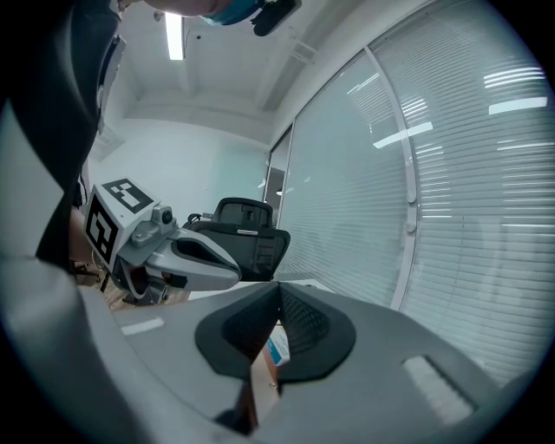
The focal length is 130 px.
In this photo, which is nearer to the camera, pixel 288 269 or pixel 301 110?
pixel 288 269

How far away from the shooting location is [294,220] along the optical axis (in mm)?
1093

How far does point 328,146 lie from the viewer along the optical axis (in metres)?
0.834

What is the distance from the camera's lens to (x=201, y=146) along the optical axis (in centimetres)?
179.0

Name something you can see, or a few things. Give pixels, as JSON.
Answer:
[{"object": "bandage box", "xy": [277, 347]}]

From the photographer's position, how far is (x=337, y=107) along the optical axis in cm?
76.6

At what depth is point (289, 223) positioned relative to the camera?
45.71 inches

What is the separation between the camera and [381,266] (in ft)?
1.371

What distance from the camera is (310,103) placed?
1.140 metres

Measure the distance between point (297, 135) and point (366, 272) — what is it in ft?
4.748

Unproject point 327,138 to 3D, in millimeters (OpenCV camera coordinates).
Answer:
(366, -616, 854)

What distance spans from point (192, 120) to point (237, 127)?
31.66 inches

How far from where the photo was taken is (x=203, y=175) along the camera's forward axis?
1807 millimetres

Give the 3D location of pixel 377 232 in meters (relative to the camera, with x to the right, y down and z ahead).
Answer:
(0.410, 0.051, 0.466)

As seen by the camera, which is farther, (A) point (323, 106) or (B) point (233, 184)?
(B) point (233, 184)

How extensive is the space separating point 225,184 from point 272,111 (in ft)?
5.914

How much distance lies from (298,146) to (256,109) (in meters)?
1.815
